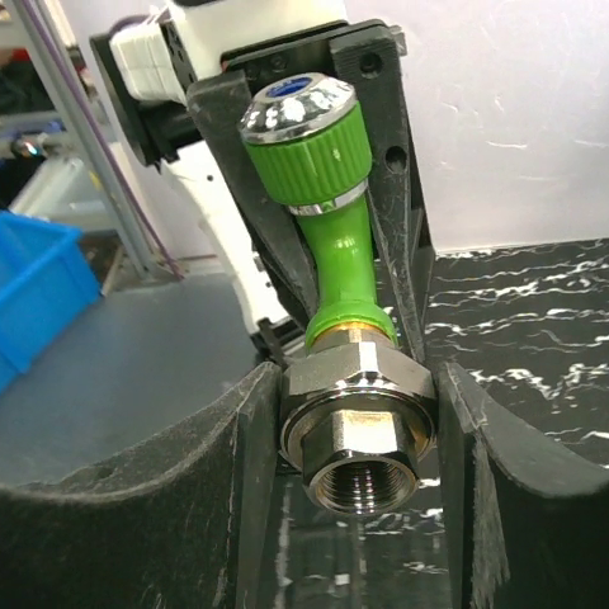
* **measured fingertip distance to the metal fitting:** 0.9 inches.
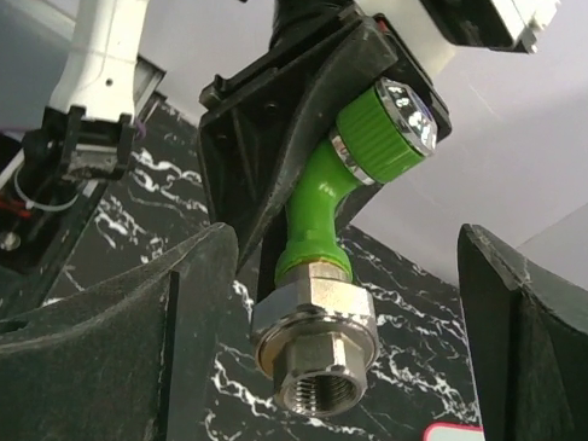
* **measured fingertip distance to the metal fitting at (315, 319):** 1.1 inches.
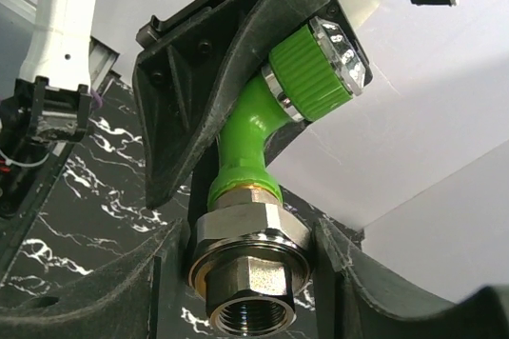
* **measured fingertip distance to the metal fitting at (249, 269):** 1.3 inches.
